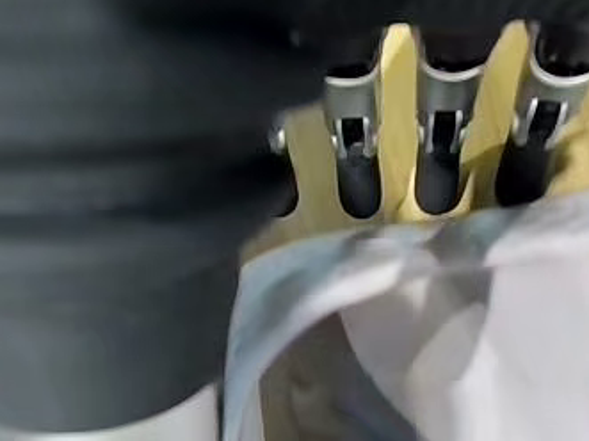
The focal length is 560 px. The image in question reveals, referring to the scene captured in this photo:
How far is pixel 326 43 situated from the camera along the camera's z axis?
0.068 m

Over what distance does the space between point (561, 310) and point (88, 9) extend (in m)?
0.117

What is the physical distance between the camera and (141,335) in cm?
5.5

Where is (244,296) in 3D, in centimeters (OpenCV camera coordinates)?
(-0.9, 1.3, 9.8)

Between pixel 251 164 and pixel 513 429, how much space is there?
108 mm

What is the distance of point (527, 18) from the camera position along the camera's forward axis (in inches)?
3.00

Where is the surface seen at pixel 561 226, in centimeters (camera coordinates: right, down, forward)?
(5.0, 0.1, 10.4)

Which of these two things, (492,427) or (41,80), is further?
(492,427)

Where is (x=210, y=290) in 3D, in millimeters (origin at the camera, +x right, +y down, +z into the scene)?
(-9, 7, 59)

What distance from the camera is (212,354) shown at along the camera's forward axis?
0.204 feet

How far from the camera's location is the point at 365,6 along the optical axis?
2.79 inches

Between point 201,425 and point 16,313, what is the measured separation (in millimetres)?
24

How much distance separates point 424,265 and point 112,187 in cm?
7.2

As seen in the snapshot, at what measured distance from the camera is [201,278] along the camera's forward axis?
5.7 centimetres

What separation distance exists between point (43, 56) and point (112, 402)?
0.032m

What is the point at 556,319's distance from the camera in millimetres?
125

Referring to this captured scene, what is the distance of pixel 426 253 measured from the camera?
0.355 feet

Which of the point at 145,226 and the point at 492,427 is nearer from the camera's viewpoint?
the point at 145,226

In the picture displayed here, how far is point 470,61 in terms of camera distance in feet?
0.395
